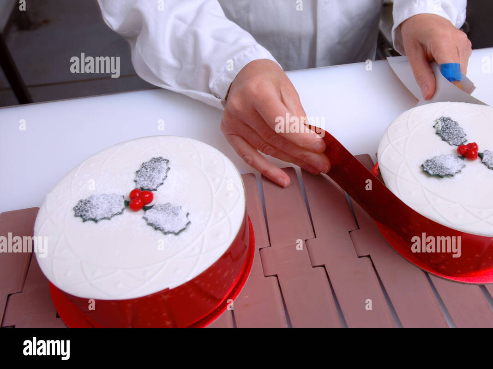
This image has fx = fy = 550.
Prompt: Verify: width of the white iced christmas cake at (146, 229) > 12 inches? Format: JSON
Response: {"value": false}

